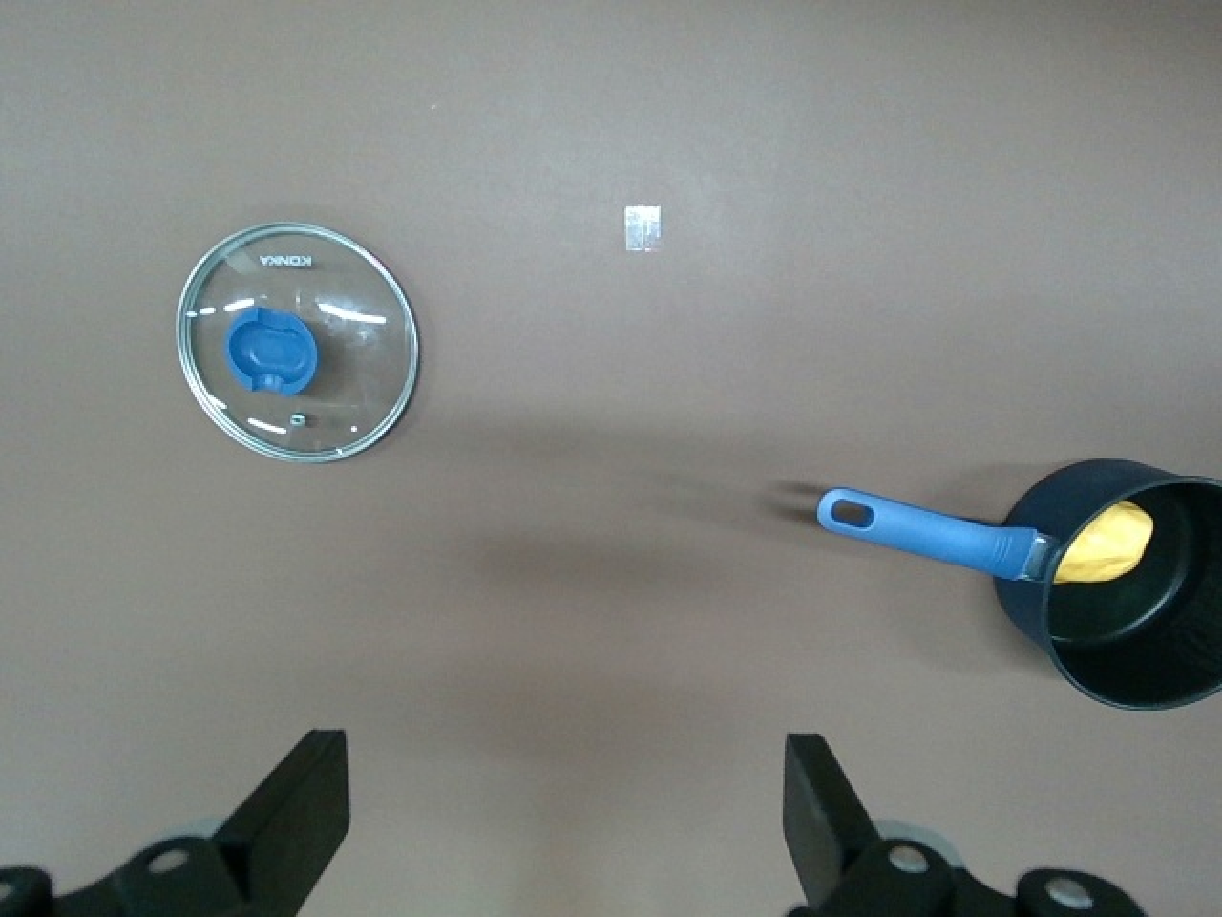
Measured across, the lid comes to 172 mm.
